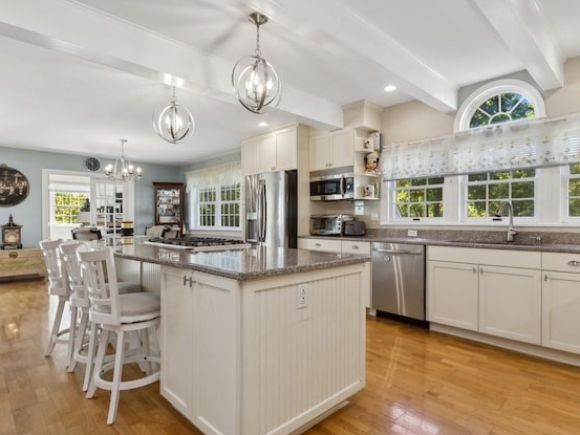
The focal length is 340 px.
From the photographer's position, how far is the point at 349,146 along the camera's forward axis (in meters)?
4.27

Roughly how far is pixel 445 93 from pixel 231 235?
4.74m

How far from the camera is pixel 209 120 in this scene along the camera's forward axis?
15.4 ft

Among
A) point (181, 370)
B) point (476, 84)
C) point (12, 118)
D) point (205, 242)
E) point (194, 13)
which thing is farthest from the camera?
point (12, 118)

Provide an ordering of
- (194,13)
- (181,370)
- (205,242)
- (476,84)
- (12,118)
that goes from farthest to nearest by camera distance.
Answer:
(12,118), (476,84), (205,242), (194,13), (181,370)

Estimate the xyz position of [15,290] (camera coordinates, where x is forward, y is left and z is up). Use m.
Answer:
(5.37, 4.31, -1.15)

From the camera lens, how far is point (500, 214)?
11.5 ft

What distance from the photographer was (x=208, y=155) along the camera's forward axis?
725cm

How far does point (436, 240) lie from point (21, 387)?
370 cm

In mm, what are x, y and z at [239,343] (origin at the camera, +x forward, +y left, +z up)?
(1490, 219, -550)

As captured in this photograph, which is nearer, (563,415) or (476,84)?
(563,415)

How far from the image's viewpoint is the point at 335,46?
2.42 metres

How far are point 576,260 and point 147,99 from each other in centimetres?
434

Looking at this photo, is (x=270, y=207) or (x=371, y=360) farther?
(x=270, y=207)

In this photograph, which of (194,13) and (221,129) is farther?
(221,129)

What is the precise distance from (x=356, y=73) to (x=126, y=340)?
3.16 m

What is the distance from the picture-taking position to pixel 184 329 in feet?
6.01

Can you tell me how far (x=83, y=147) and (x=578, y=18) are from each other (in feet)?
23.0

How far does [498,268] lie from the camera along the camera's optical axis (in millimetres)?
2934

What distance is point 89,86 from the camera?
3521 millimetres

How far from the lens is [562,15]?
2440 mm

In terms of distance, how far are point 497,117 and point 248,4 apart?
115 inches

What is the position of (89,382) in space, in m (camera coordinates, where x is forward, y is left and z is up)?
(2.26, 1.32, -1.09)
